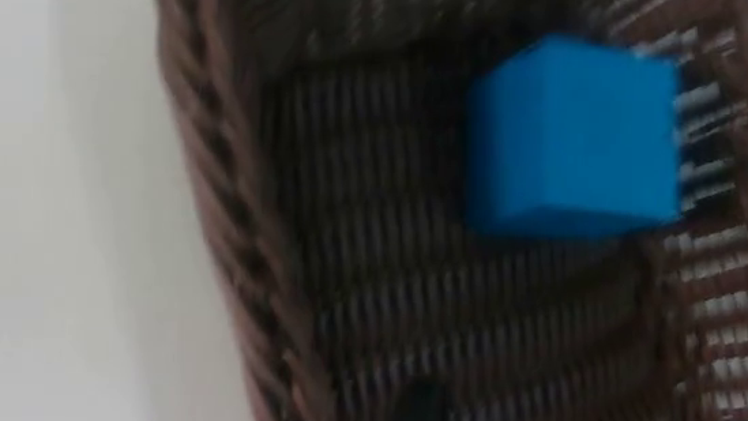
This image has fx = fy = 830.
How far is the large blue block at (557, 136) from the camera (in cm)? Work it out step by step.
Physical size ≈ 6.6 cm
Edge pixels: (468, 136), (677, 136)
Apparent size = 677 - 468 = 209 px
Distance = focal length · physical size / apparent size = 830 · 6.6 / 209 = 26.2 cm
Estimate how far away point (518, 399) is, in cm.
28.7
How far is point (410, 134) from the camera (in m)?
0.28
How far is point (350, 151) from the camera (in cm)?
27.3
